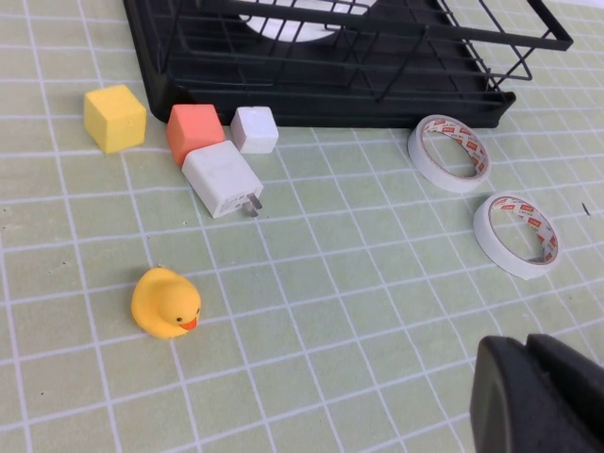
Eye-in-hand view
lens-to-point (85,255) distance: 40.8 centimeters
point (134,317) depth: 38.9 centimeters
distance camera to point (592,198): 68.3 centimeters
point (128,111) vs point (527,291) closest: point (128,111)
